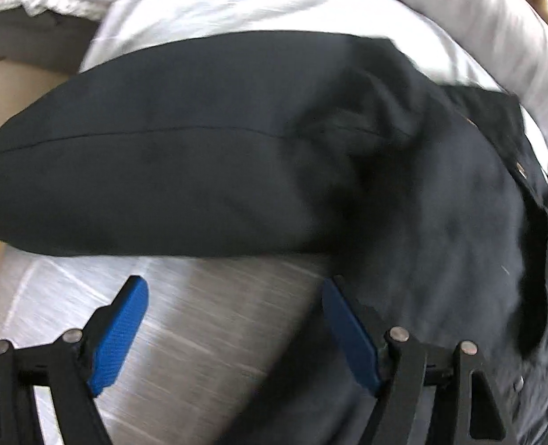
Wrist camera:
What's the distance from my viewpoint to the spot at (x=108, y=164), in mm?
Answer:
125 millimetres
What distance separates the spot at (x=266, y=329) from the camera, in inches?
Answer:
6 inches
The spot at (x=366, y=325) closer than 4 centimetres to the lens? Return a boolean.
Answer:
false
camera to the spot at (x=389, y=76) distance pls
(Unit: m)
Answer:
0.18 metres
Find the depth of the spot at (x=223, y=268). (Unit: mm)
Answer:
151 millimetres
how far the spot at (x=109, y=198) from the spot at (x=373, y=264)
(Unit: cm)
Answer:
15 centimetres
